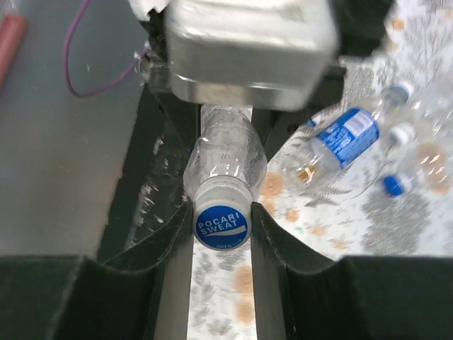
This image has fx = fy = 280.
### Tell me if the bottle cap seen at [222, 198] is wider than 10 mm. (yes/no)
yes

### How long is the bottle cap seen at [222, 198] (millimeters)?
~38 mm

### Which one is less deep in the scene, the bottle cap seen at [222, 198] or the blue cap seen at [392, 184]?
the bottle cap

